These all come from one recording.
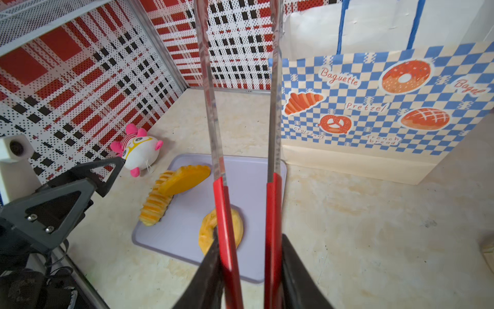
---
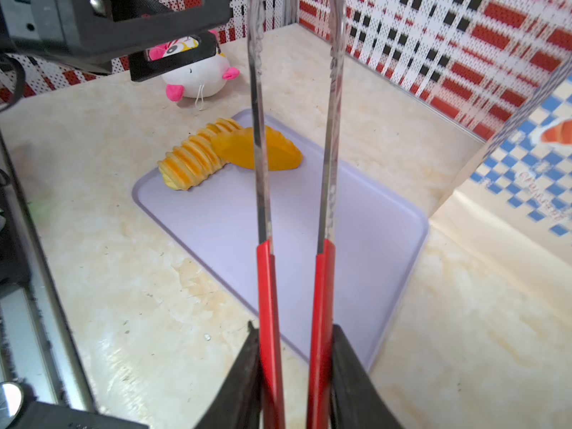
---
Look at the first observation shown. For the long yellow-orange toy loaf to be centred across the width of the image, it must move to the right.
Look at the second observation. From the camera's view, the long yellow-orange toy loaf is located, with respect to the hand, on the left.
